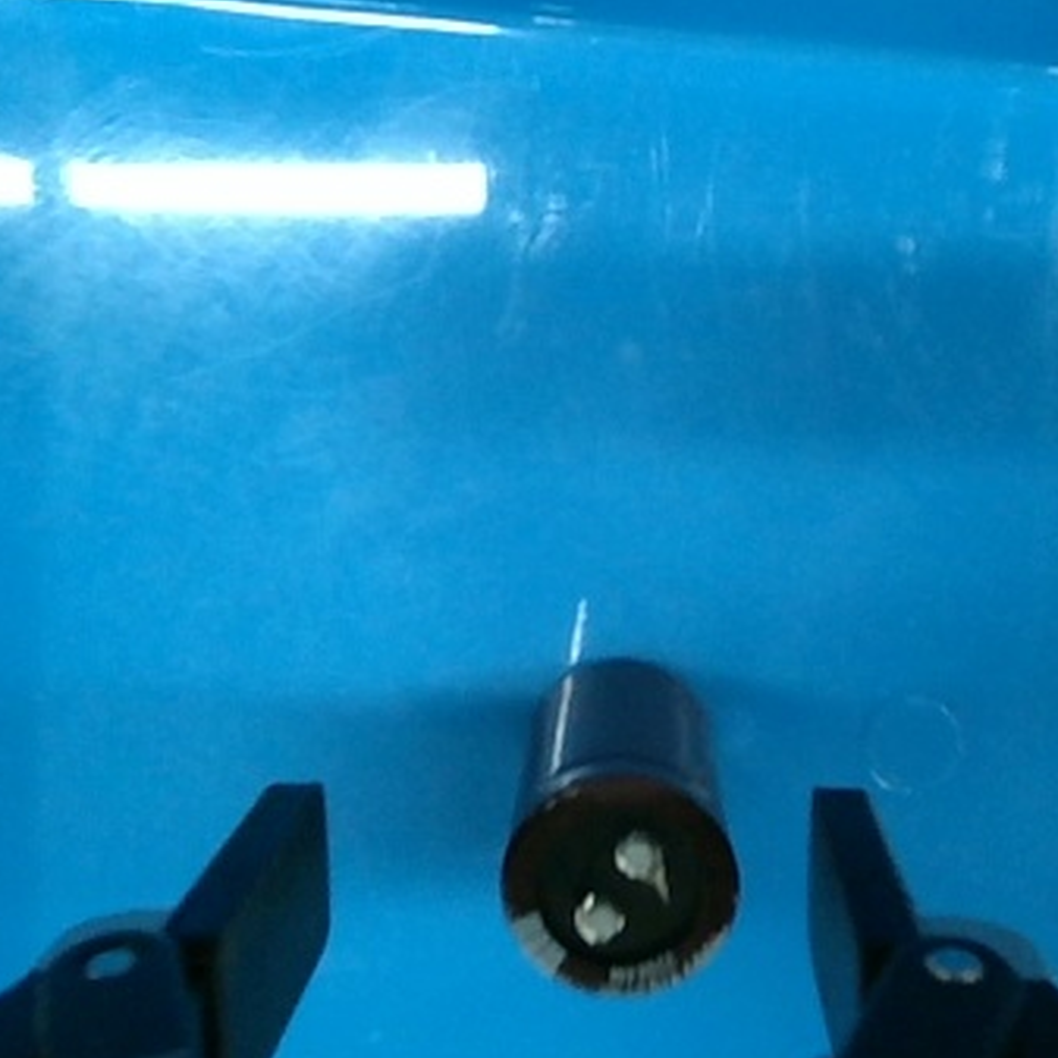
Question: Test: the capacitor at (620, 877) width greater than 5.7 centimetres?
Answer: Nope

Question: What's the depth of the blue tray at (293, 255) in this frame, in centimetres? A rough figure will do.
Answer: 19

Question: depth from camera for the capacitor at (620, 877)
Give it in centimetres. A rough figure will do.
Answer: 15

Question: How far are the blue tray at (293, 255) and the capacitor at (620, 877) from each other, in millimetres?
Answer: 104

